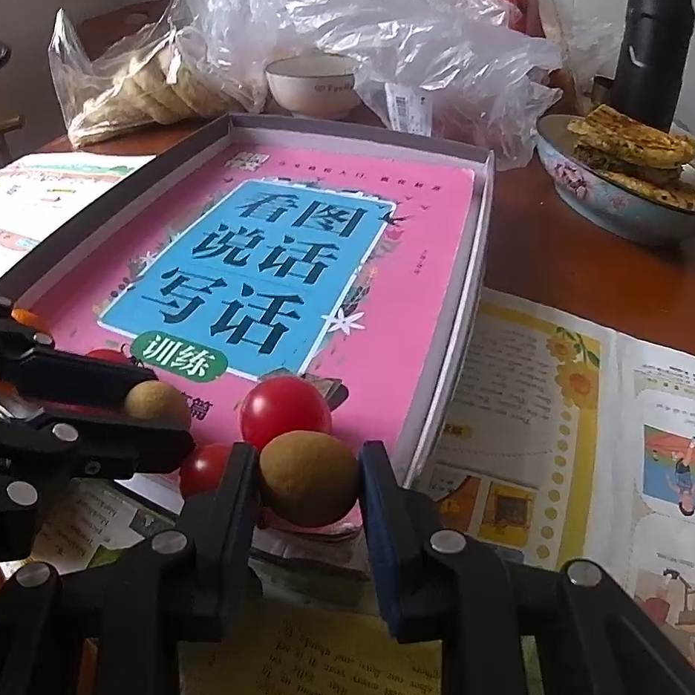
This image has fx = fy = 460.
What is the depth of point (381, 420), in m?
0.177
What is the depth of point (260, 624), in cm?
13.0
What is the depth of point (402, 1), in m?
0.306
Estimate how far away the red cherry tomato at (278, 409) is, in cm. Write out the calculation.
True span ≈ 3.0 cm
Edges: (239, 420), (324, 398)
Apparent span = √((324 - 239)² + (420 - 398)²) = 88 px
Depth = focal length · true span / apparent span = 460 · 3.0 / 88 = 15.7 cm
